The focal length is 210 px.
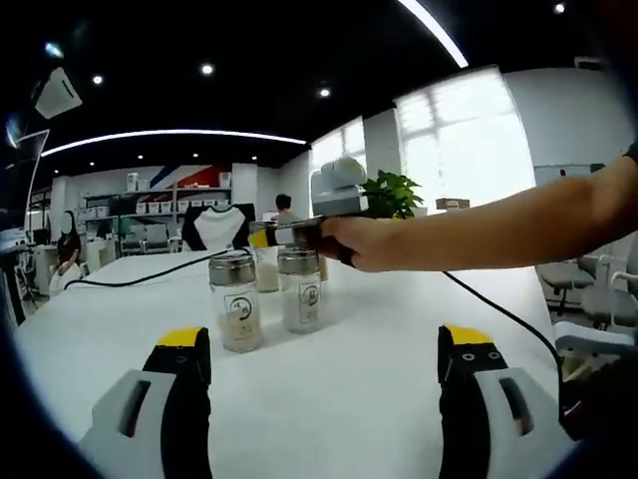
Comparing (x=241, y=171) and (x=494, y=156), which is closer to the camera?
(x=494, y=156)

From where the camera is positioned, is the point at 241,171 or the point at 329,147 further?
the point at 241,171

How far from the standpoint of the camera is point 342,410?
0.317ft

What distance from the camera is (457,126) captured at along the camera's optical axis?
6.036ft

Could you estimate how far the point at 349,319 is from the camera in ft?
0.764

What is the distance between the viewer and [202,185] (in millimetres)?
4303

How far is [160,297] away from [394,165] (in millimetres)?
2868

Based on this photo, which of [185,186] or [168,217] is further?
[185,186]

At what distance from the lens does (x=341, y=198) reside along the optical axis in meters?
0.248

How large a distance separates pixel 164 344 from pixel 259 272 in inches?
10.33

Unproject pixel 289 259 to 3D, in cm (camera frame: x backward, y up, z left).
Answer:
(-20.0, -2.1, 3.5)

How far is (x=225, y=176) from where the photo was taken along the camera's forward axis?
14.669ft

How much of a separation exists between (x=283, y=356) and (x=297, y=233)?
15.5 cm

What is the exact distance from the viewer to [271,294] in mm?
323

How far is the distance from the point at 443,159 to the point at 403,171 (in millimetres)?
585

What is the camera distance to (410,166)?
2.465 meters

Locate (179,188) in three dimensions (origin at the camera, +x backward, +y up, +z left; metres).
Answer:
(-3.952, 1.178, 3.406)

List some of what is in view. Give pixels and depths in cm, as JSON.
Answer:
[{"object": "white table", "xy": [329, 399], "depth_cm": 10.8}]
